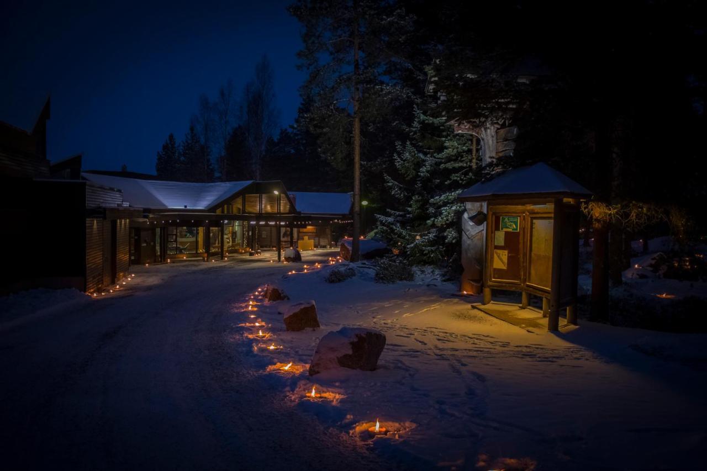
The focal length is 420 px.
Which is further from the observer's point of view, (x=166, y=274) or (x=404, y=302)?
(x=166, y=274)

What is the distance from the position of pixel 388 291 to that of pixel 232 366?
7.98m

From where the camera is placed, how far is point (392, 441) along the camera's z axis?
4.48m

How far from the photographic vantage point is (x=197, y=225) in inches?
1099

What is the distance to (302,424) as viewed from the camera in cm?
495

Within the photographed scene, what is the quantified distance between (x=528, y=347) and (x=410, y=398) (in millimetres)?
3478

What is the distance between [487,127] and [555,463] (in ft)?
36.2

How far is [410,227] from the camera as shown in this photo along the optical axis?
19.3 meters

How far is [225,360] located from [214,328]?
2726 millimetres

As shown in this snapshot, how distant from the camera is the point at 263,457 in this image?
418 centimetres

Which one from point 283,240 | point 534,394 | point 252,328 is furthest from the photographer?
point 283,240

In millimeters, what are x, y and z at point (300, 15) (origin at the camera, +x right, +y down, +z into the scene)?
(-2712, -11214, 21625)

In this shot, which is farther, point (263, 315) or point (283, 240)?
point (283, 240)

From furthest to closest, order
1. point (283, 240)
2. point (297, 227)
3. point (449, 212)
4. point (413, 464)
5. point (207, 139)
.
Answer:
point (207, 139) → point (283, 240) → point (297, 227) → point (449, 212) → point (413, 464)

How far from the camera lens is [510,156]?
10891mm

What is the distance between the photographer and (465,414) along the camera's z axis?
5043mm

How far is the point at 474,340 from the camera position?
8.45 m

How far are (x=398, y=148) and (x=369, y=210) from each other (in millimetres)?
23470

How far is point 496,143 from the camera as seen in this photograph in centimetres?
1336

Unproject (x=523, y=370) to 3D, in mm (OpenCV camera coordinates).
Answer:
(2642, 2090, 6590)

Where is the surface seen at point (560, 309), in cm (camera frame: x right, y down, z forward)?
(458, 163, 938)

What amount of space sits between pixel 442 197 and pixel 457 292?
4787 millimetres

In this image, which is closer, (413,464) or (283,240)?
(413,464)
